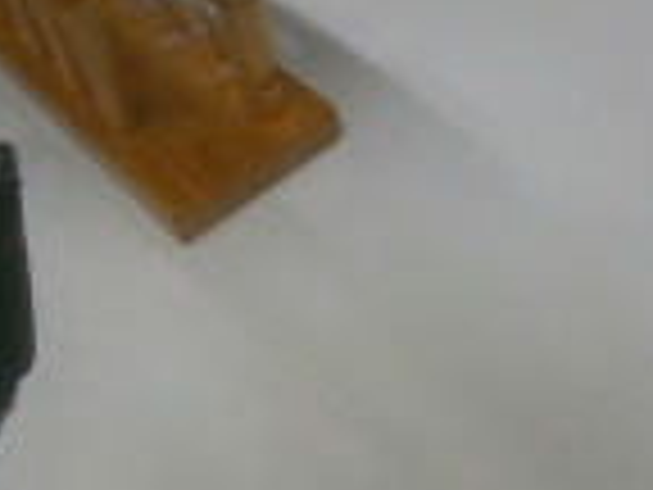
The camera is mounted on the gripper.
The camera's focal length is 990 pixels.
Prompt: Can you see whether pixel (319, 70) or pixel (256, 415) is farther from the camera?
Response: I think pixel (319, 70).

Prompt: Compared with pixel (360, 442), is pixel (188, 265) farther from the camera?
Response: yes

Prompt: What's the straight distance from pixel (188, 265) over to pixel (179, 333)?
Response: ~2.6 cm

Prompt: What's the z-distance of pixel (478, 279) from the camera?
Response: I'd say 29.4 cm.

Prompt: Not the pixel distance, the real one: how far is pixel (256, 415) from pixel (478, 279)?
Response: Somewhere around 7.5 cm.

